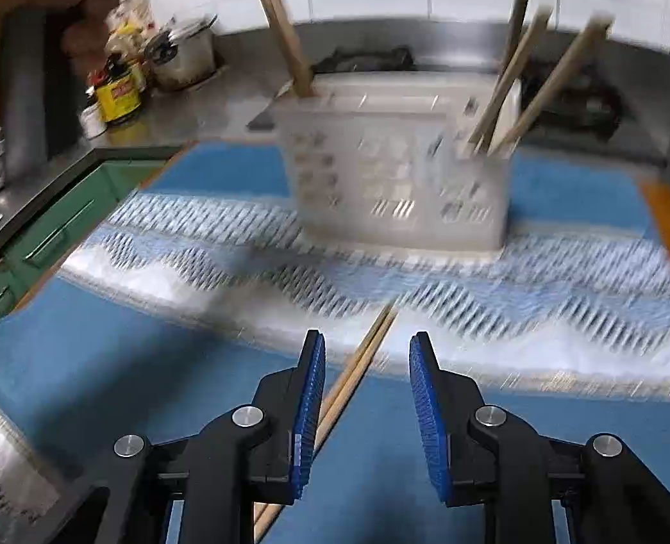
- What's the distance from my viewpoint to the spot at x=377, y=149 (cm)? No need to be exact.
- Roughly 28 centimeters.
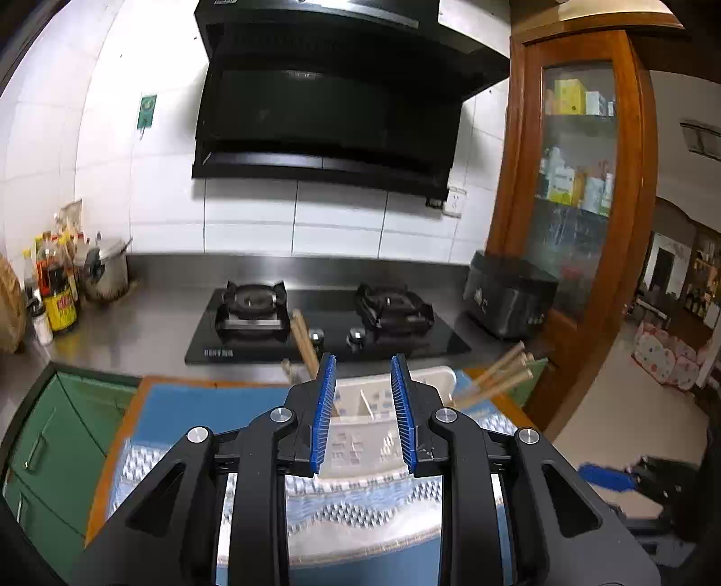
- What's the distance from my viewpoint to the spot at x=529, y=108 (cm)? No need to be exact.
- Roughly 85 centimeters.
